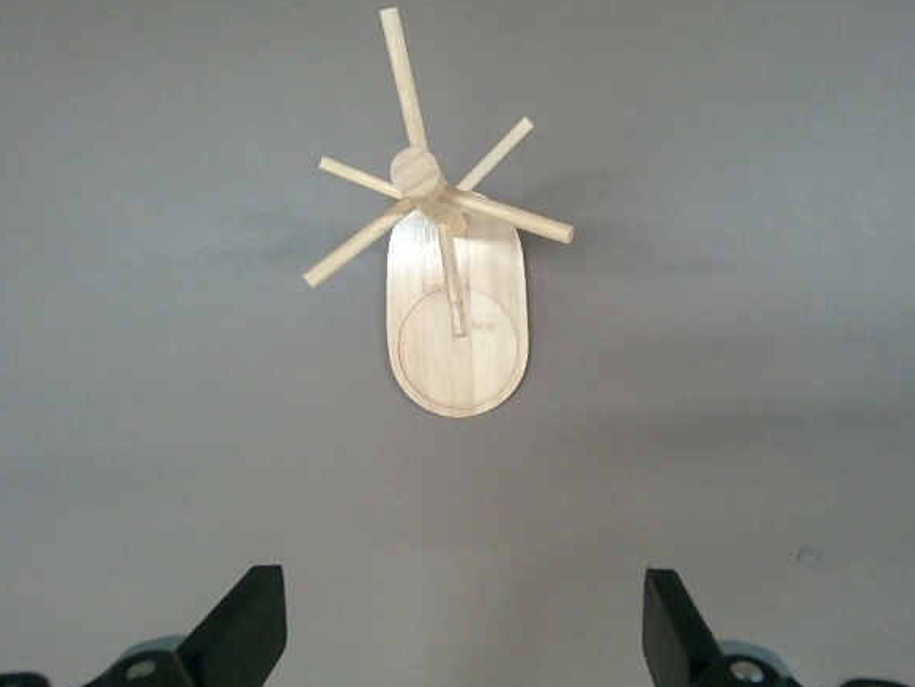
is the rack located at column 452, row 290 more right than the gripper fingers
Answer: Nope
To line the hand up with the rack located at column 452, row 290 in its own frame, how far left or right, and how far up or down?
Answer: 25mm left, 97mm up
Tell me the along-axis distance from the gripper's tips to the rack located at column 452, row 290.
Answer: 276mm
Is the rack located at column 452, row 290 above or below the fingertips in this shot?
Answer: Above
